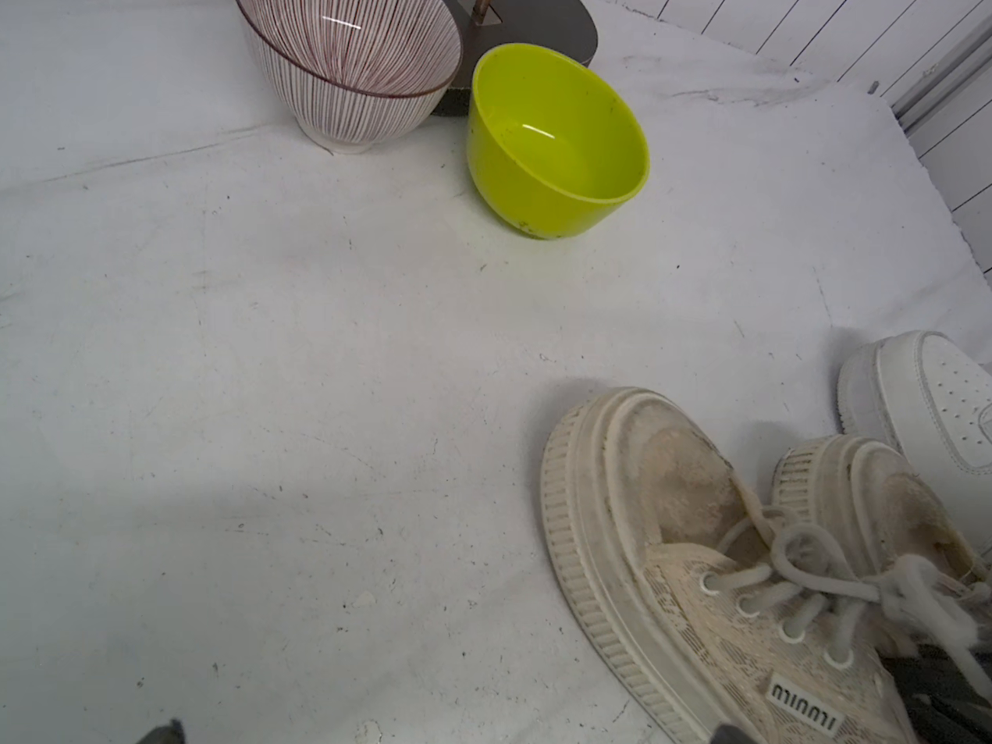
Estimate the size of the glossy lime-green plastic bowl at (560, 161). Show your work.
Physical size ≈ 11.1 cm
Edge pixels: (484, 54), (603, 217)
Size in pixels = sqrt((603 - 484)^2 + (217 - 54)^2) = 202 px
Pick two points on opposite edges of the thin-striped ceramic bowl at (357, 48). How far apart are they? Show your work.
Physical size ≈ 10.1 cm
Edge pixels: (261, 66), (458, 66)
Size in pixels = 458 - 261 = 197 px
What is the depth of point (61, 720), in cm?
16.8
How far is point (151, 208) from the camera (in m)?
0.243
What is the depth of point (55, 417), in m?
0.199
